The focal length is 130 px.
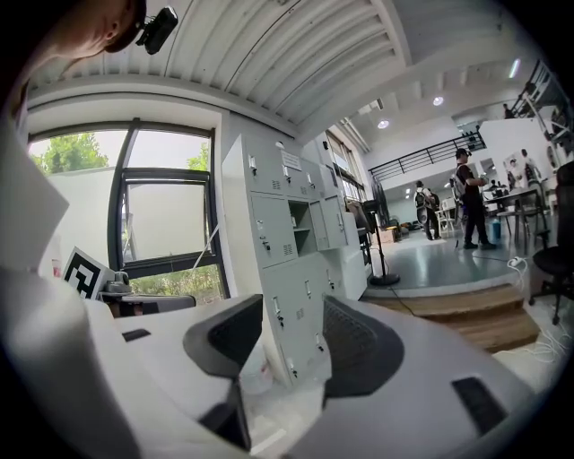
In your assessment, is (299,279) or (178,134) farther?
(178,134)

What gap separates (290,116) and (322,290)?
7.797 ft

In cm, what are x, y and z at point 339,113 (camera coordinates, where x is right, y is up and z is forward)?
(69.3, 161.9, 148.6)

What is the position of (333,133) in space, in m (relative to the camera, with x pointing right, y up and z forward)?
(1.670, 3.703, 4.442)

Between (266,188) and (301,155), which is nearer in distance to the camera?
(266,188)

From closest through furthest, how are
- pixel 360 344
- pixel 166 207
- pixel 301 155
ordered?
pixel 360 344
pixel 166 207
pixel 301 155

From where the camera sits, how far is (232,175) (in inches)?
34.86

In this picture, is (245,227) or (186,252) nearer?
(245,227)

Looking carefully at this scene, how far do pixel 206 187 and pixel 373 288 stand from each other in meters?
2.273

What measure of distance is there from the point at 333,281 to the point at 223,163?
4.683ft

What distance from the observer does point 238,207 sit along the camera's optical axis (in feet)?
2.734

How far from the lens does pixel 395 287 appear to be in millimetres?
1302

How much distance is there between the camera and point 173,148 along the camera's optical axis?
103.8 centimetres

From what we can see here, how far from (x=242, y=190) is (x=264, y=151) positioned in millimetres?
374

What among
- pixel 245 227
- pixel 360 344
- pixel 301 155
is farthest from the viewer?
pixel 301 155

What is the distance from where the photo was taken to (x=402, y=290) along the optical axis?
1.189 meters

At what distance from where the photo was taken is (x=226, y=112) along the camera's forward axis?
1197 millimetres

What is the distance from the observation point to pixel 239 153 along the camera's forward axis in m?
0.792

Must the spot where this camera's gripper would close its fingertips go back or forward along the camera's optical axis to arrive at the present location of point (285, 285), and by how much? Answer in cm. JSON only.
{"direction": "forward", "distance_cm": 69.4}

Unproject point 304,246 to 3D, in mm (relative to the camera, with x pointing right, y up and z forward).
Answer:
(135, -155, 1227)

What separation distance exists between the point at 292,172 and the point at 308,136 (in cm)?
137.5

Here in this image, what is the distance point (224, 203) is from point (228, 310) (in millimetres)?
1111

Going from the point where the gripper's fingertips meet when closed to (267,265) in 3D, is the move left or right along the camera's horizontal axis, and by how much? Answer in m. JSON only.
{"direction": "left", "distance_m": 0.118}

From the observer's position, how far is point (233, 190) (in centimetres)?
87.8

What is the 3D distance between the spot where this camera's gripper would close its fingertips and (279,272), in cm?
71.7

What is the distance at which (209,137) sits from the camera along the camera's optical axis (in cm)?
130.8

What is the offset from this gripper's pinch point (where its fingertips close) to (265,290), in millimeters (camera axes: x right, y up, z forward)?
(-129, -282, 595)
